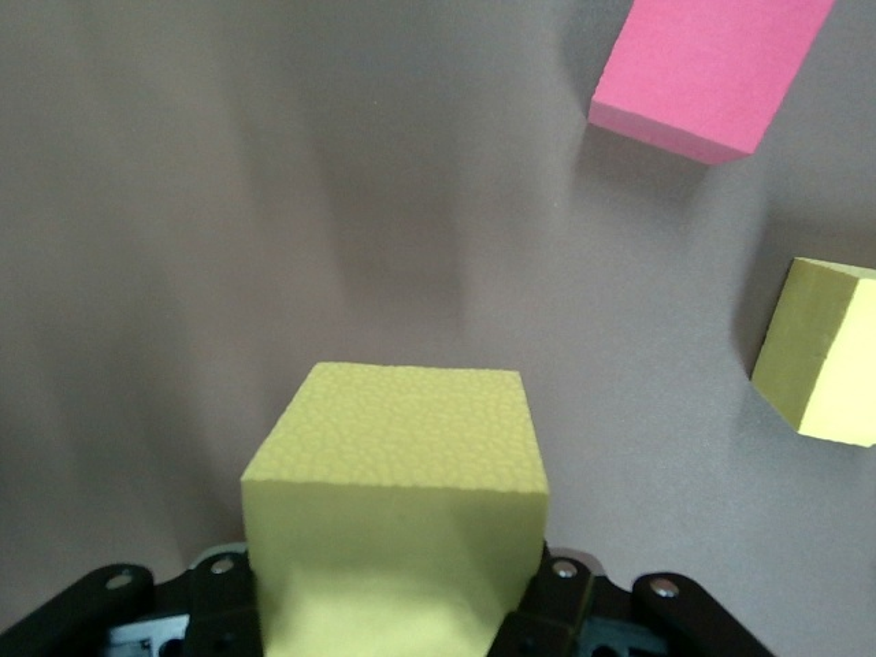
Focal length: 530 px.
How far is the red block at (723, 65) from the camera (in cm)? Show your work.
Physical span ~ 5.9 cm
Endpoints: (622, 28), (787, 89)
Span in the image = sqrt((787 - 622)**2 + (89 - 28)**2) = 176 px
Depth = focal length * physical span / span in the image = 530 * 5.9 / 176 = 17.8 cm
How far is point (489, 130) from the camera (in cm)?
25.4
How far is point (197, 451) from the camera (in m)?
0.341
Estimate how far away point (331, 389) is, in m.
0.139
